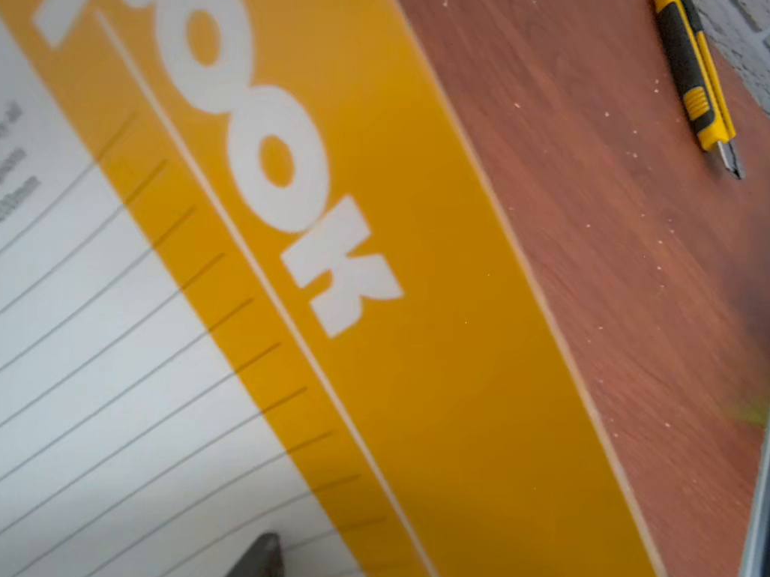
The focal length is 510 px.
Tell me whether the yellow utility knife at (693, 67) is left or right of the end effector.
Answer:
From what I can see, right.
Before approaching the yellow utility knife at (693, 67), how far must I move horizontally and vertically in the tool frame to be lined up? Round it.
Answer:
You'd move 17 centimetres right and 4 centimetres up.
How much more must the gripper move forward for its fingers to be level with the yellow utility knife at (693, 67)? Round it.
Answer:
Roughly 30 centimetres ahead of the tips.
